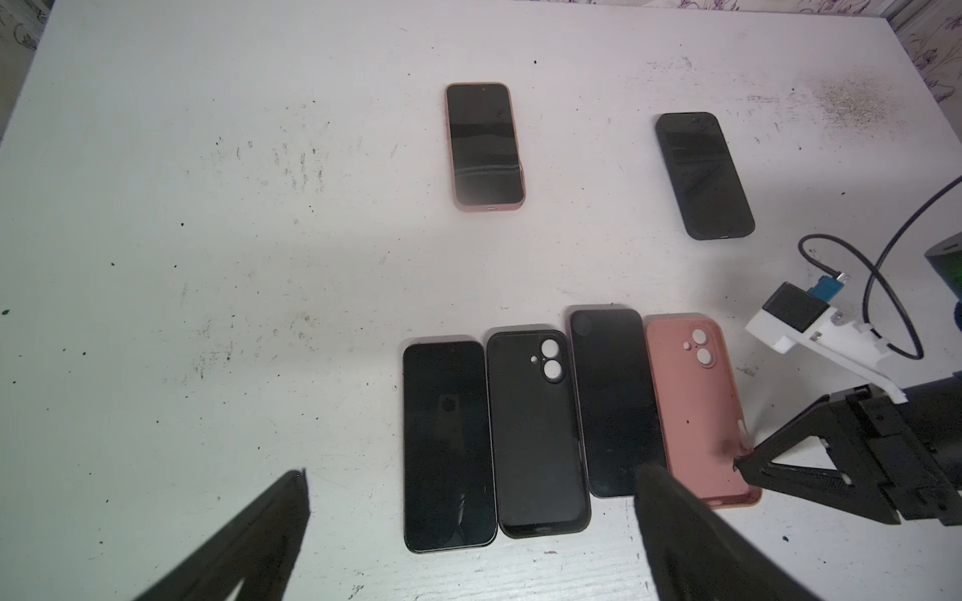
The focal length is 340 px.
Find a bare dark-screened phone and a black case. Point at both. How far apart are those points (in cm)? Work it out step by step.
Bare dark-screened phone: pixel (623, 441), depth ~ 28.6 cm
Black case: pixel (539, 472), depth ~ 27.4 cm
Offset in the image plane ~ 7.6 cm
Depth offset = 28.6 - 27.4 = 1.2 cm
Distance = sqrt(offset in the image plane**2 + depth offset**2) = sqrt(7.6**2 + 1.2**2) = 7.7 cm
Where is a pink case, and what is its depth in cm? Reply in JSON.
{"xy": [699, 407], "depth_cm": 30.4}
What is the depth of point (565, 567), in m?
0.261
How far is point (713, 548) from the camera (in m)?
0.066
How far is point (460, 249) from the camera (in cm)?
33.3
